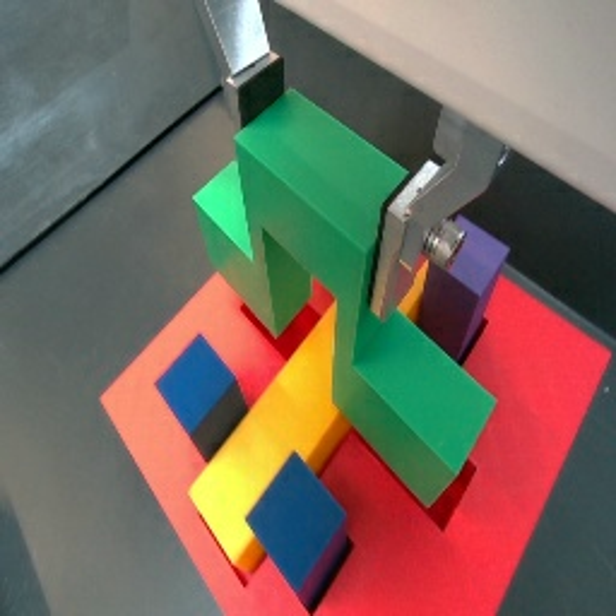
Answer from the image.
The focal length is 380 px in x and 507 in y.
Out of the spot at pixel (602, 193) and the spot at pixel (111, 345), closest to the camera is the spot at pixel (602, 193).
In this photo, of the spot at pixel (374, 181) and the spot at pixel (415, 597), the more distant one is the spot at pixel (415, 597).
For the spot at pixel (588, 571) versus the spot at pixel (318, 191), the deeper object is the spot at pixel (588, 571).
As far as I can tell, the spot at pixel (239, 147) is 14.2 centimetres from the camera.
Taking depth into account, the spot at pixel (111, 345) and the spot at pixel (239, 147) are 24.8 centimetres apart.
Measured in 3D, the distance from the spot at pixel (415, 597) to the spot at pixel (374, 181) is 15.3 centimetres.
